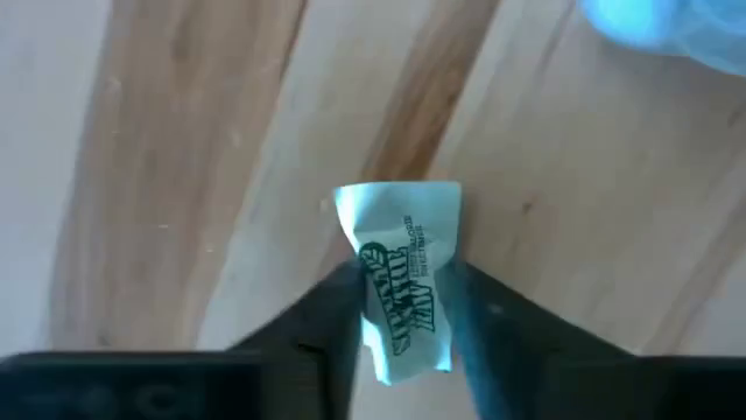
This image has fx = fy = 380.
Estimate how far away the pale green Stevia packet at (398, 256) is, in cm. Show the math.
Real size ≈ 4.9 cm
Endpoints: (398, 182), (398, 380)
Size in the image = 380 − 182 = 198 px
Depth = focal length × real size ÷ size in the image = 380 × 4.9 ÷ 198 = 9.4 cm
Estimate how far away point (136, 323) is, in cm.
9.4
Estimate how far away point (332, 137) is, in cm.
8.8
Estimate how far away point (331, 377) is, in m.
0.066
